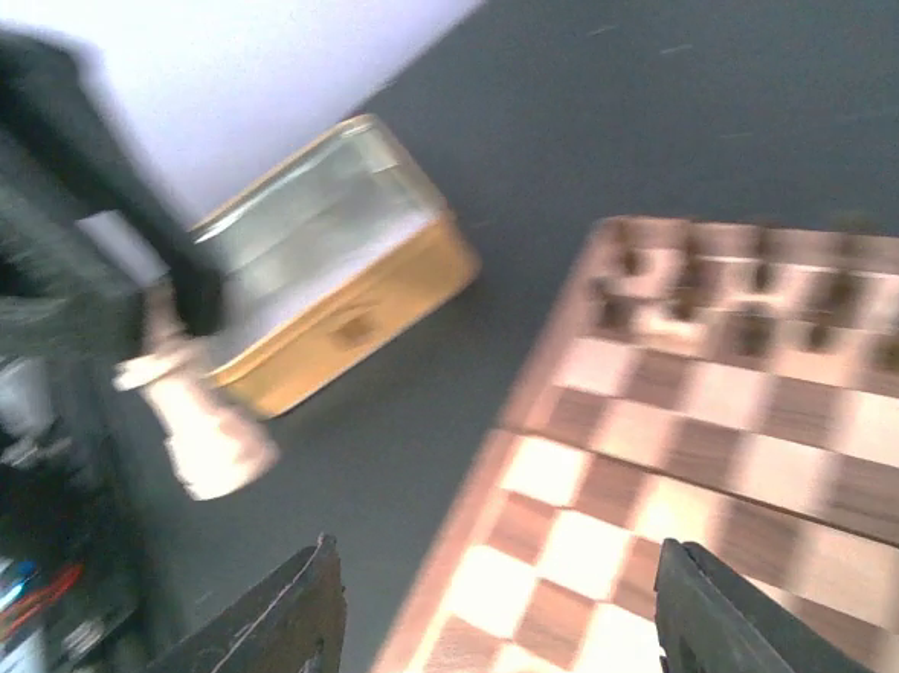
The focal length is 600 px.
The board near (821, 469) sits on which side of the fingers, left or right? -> right
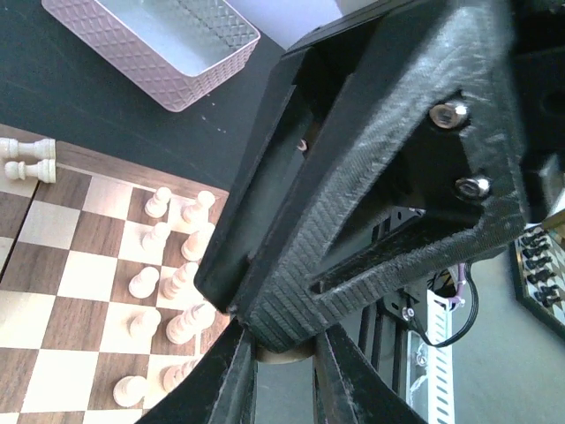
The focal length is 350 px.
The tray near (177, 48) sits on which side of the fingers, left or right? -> left
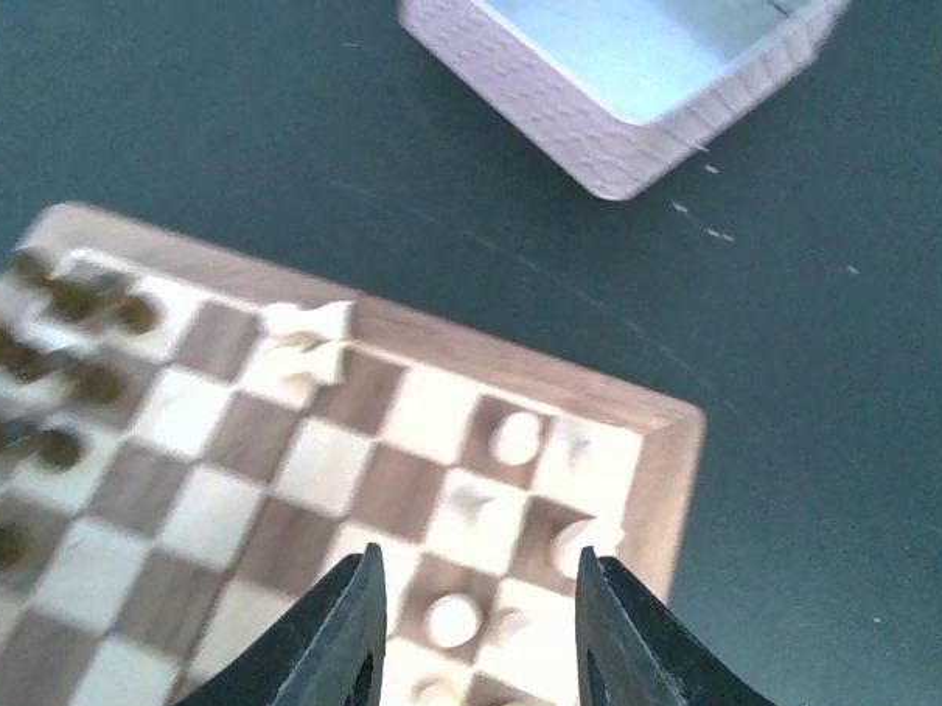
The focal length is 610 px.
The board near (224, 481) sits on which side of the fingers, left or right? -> left
